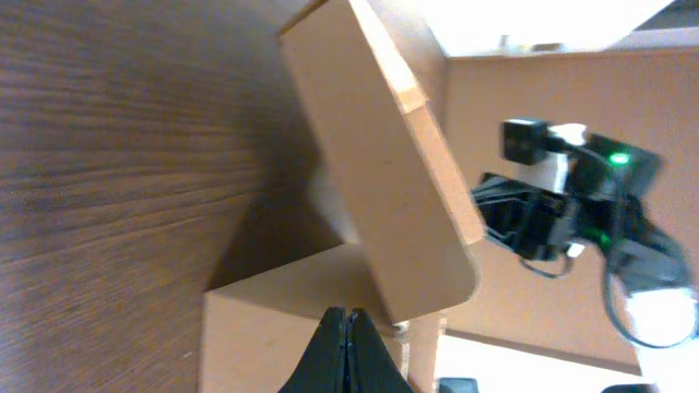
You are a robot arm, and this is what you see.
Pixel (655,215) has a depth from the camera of 0.853m.
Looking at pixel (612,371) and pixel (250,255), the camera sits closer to pixel (250,255).
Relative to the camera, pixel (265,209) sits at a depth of 0.219m.
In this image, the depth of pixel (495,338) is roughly 1.025m.
